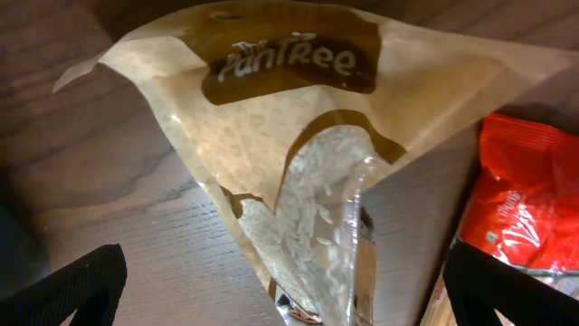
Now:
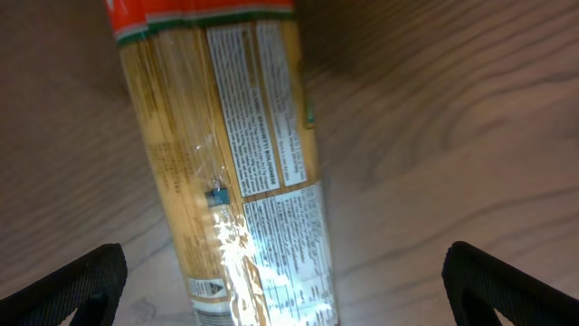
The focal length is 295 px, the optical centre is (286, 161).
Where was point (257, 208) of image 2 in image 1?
out of view
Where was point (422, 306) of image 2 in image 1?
out of view
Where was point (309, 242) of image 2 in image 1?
out of view
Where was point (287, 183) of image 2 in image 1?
out of view
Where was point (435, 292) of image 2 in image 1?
out of view
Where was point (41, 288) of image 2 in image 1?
on the gripper
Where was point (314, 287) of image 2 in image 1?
out of view
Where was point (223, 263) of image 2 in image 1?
out of view
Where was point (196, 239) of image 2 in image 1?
out of view
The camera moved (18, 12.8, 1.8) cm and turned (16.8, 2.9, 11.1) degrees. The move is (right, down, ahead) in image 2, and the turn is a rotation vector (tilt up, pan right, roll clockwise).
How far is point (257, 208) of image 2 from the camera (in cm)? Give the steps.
In image 1: out of view, so can't triangulate
Estimated depth ≈ 13.9 cm
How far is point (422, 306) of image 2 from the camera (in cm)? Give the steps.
In image 1: out of view, so can't triangulate
Estimated depth ≈ 20.3 cm
